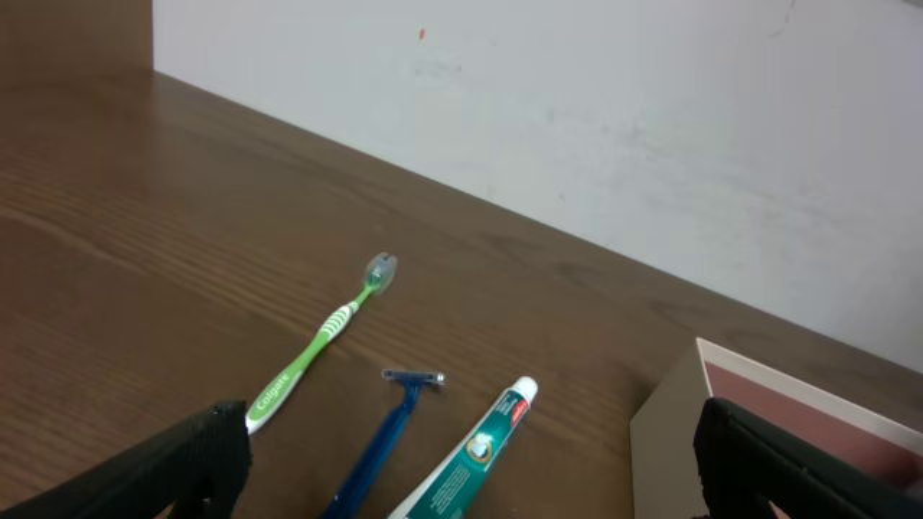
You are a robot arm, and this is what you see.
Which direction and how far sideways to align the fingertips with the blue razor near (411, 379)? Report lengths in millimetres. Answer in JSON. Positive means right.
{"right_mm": -36}
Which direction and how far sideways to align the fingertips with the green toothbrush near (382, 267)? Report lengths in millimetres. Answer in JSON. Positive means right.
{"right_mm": -69}
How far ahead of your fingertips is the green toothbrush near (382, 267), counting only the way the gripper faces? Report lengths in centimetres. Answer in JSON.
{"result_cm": 28.4}
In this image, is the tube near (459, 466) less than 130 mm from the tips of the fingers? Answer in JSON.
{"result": false}
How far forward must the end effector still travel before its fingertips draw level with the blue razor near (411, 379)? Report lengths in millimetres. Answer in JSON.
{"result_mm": 185}
